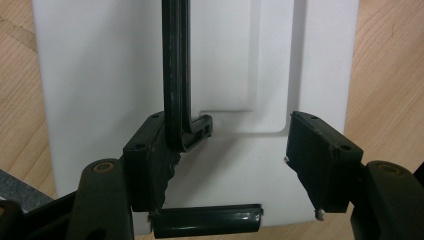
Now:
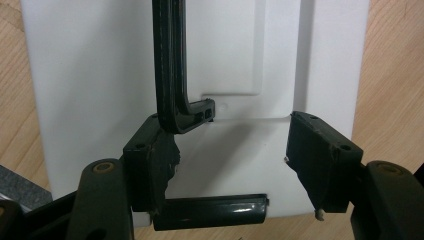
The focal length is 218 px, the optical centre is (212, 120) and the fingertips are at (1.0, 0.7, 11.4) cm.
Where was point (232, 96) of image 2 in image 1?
[228, 112]
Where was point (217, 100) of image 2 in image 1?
[214, 116]
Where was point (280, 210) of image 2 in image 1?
[274, 219]
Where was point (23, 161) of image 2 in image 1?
[31, 171]
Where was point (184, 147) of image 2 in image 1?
[185, 160]
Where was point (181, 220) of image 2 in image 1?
[179, 228]
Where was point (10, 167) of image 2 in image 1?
[18, 176]
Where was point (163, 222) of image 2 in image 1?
[162, 230]
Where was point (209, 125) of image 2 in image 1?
[207, 139]
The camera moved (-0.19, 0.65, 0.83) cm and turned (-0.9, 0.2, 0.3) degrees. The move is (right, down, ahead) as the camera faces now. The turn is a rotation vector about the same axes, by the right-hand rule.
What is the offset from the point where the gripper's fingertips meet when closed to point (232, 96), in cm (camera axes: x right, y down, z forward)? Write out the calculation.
Match in image 1: (228, 112)
Lens distortion: small
Without the rotation = (228, 112) rotated by (0.9, -0.2, -0.3) degrees = (227, 108)
Shift in y = 108 − 96 = 12 px
Pixels from centre = 108 − 120 = -12 px
Depth = (focal length × move down − pixels from centre × move ahead) ÷ shift = (218 × 0.65 − (-12) × 0.83) ÷ 12 = (141.7 − (-9.96)) ÷ 12 = 151.66 ÷ 12 = 12.6 cm
Right of the camera = (x − centre x) × depth ÷ focal length = (232 − 212) × 12.6 ÷ 218 = 1.2 cm
Down from the camera = (y − centre y) × depth ÷ focal length = (96 − 120) × 12.6 ÷ 218 = -1.4 cm
From the fingertips = (right, down, depth) − fingertips = (1.2, -1.4, 12.6) − (1.0, 0.7, 11.4) = (0.2, -2.1, 1.2) cm
Between the fingers? no
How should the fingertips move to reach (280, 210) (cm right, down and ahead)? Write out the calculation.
Match in image 1: (274, 219)
Lens distortion: small
Without the rotation = (274, 219) rotated by (0.9, -0.2, -0.3) degrees = (273, 214)
Shift in x = 273 − 280 = -7 px, too small to triangulate
Depth by eye ≈ 13.8 cm
Right of the camera = (x − centre x) × depth ÷ focal length = (280 − 212) × 13.8 ÷ 218 = 4.3 cm
Down from the camera = (y − centre y) × depth ÷ focal length = (210 − 120) × 13.8 ÷ 218 = 5.7 cm
From the fingertips = (right, down, depth) − fingertips = (4.3, 5.7, 13.8) − (1.0, 0.7, 11.4) = (3.3, 5.0, 2.4) cm
Between the fingers? no
